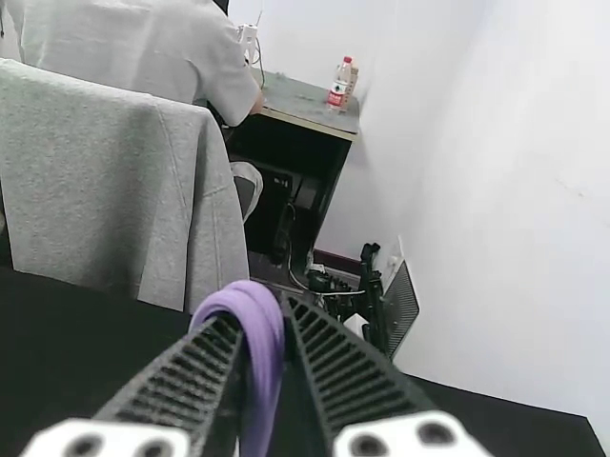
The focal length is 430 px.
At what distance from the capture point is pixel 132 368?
1.582 ft

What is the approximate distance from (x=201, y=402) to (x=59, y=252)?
66.4 cm

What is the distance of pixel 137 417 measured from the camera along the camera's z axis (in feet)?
0.268

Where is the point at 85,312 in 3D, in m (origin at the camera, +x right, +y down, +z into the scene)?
(-0.277, 0.103, 0.526)

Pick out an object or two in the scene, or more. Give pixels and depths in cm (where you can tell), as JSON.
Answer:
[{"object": "small bottle", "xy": [339, 84]}, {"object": "grey cloth", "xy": [95, 190], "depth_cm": 61.4}, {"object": "dark desk", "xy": [306, 109]}]

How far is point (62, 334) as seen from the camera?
0.491 m

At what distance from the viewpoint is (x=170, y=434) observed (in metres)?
0.073

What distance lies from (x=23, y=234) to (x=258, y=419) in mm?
651

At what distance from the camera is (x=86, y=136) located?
579 millimetres

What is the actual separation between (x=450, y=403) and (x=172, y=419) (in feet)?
1.856

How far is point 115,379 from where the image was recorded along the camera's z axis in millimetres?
466

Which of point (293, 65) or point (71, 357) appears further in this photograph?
point (293, 65)

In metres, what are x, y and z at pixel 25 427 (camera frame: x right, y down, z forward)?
(-0.269, 0.187, 0.399)

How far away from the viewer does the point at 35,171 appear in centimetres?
58.7

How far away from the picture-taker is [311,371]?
96 millimetres

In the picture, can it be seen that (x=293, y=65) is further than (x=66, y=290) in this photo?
Yes

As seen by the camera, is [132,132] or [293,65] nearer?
[132,132]

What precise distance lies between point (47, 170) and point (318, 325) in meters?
0.607
